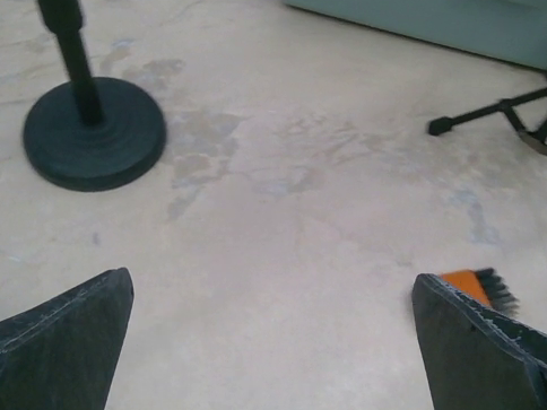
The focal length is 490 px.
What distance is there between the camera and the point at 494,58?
51.2 centimetres

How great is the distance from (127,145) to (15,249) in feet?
0.35

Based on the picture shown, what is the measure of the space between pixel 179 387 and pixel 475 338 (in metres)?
0.25

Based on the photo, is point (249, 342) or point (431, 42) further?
point (431, 42)

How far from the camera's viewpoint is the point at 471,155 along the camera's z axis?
17.17 inches

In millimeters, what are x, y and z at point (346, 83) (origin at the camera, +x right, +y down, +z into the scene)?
(71, -118, 469)

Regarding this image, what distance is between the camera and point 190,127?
1.374 ft

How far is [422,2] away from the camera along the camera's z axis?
466mm

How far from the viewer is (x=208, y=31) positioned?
0.49 metres

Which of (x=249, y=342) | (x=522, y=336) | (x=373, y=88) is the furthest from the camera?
(x=373, y=88)

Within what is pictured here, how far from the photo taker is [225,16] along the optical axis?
50.1 cm

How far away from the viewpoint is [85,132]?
1.249 feet

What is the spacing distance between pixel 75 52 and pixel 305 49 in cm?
23.6

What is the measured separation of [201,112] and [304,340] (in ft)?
0.71

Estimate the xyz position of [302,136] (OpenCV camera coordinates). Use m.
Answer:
(0.026, -0.060, 0.427)

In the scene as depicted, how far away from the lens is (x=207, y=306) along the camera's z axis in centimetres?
33.7

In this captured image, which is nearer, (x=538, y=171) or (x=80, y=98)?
(x=80, y=98)

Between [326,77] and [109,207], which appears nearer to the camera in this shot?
[109,207]

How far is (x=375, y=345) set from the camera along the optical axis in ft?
1.09

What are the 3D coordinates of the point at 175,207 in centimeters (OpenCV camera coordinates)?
(-7.4, 0.2, 37.6)

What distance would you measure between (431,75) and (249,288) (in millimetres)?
296

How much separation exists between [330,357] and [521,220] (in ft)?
0.68

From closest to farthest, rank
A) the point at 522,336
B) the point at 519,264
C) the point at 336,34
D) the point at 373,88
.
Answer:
the point at 522,336, the point at 519,264, the point at 373,88, the point at 336,34
